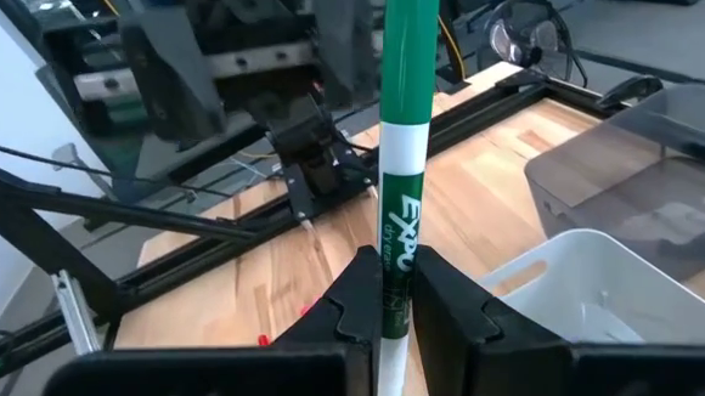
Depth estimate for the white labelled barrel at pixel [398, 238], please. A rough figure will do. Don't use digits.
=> ninety-five millimetres
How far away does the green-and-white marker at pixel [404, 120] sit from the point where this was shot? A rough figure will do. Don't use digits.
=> eighty-four millimetres
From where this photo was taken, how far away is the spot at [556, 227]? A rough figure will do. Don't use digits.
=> three hundred sixty-one millimetres
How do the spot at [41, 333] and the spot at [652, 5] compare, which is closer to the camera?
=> the spot at [41, 333]
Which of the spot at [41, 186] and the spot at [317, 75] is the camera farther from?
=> the spot at [41, 186]
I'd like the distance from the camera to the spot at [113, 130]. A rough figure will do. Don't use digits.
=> one hundred ninety-nine millimetres
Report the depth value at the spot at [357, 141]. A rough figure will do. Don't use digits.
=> seven hundred twenty-one millimetres
